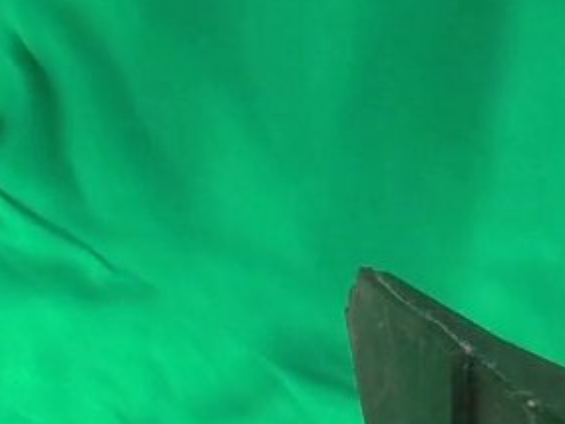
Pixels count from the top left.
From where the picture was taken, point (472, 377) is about 4.0 inches away.
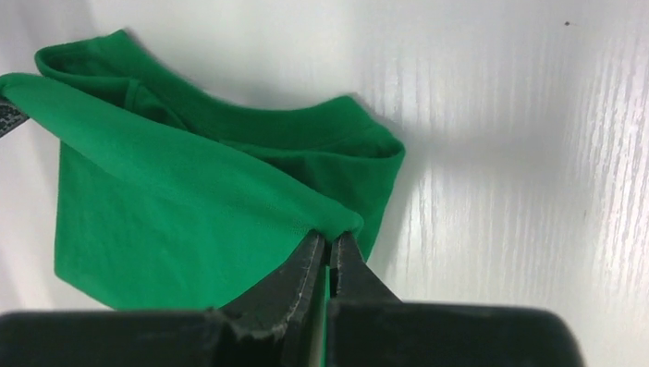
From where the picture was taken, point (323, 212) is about 5.8 inches away.
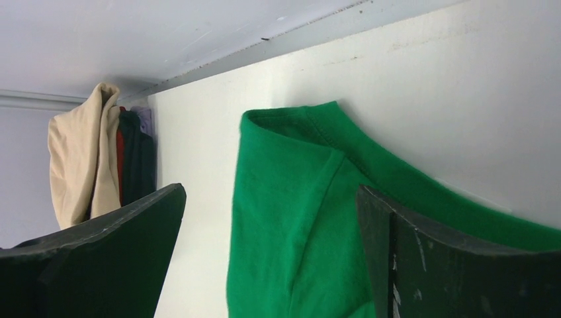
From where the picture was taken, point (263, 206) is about 7.5 inches away.
